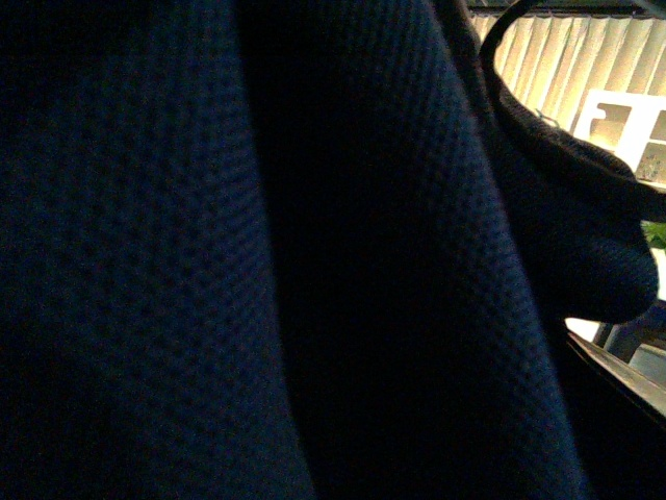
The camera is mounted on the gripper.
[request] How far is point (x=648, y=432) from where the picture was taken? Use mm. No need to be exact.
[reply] Approx. 66 millimetres
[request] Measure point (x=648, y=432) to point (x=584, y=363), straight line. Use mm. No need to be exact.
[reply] Approx. 13 millimetres
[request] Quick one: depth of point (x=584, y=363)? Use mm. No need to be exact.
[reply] Approx. 74 millimetres
